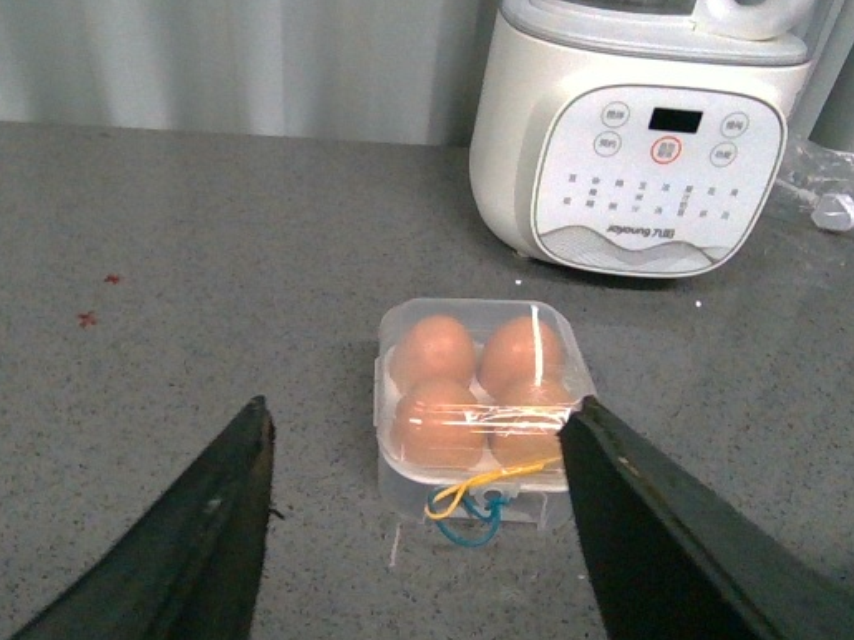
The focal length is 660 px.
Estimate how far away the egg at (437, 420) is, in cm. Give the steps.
True span: about 3.8 cm
Edges: (437, 378), (437, 466)
Span in pixels = 466 - 378 = 88 px
Depth = focal length * true span / span in pixels = 660 * 3.8 / 88 = 28.5 cm
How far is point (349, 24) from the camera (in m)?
0.653
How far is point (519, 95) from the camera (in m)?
0.446
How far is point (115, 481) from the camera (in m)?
0.311
